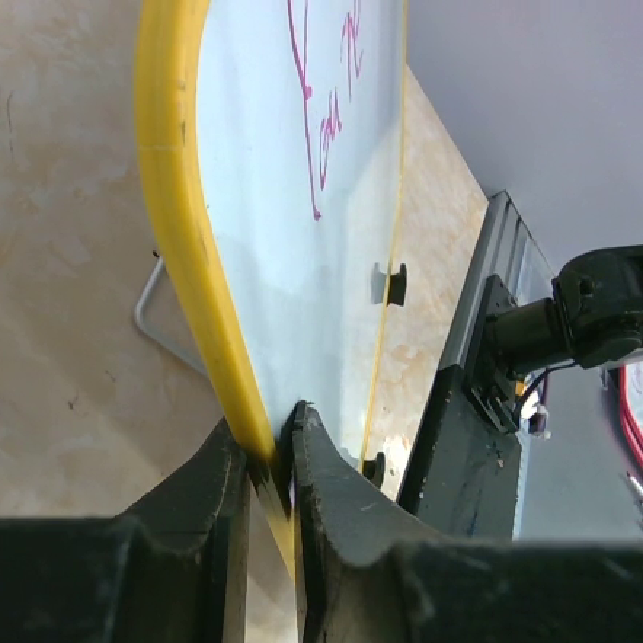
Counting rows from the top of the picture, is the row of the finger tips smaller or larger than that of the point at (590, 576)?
smaller
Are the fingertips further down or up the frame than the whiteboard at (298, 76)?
down
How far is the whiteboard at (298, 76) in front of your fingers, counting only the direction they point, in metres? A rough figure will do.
0.04 m
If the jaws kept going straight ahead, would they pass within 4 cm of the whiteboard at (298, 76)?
no
